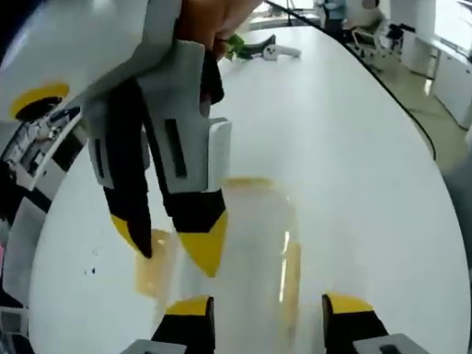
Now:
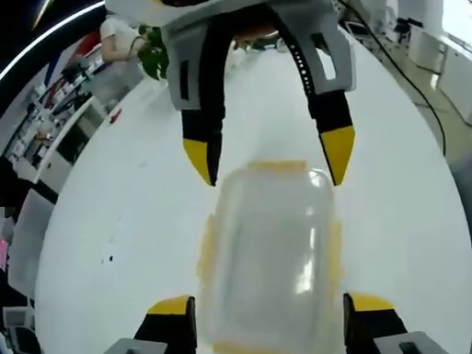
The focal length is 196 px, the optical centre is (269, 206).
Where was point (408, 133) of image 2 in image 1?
[396, 140]
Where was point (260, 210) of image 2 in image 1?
[230, 227]
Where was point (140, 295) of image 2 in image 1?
[118, 308]
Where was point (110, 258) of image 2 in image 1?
[93, 271]
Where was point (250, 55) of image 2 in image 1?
[236, 65]
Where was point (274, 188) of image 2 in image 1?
[245, 204]
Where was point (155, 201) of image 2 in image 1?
hidden
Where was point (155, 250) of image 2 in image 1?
[131, 265]
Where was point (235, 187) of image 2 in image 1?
hidden
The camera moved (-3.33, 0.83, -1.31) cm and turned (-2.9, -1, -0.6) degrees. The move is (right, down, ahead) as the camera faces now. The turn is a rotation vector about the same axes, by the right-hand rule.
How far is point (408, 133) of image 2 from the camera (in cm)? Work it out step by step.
Same point in image 1: (396, 140)
Lens distortion: too large to triangulate
Estimated depth ~ 27.6 cm
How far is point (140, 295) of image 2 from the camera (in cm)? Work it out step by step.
Same point in image 1: (118, 308)
Lens distortion: too large to triangulate
Estimated depth ~ 21.9 cm
